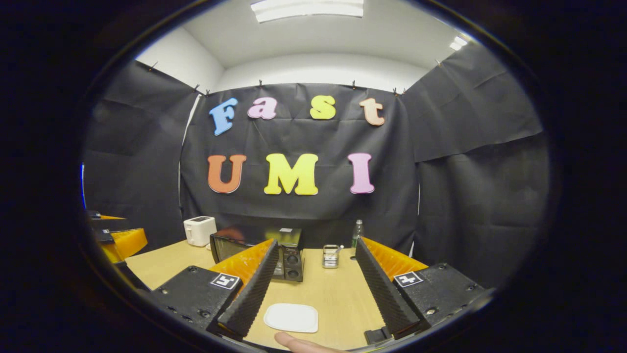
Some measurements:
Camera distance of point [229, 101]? 101.3 centimetres
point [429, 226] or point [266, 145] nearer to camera point [429, 226]
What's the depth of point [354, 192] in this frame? 100.4 centimetres
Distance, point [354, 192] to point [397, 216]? 36.7 centimetres
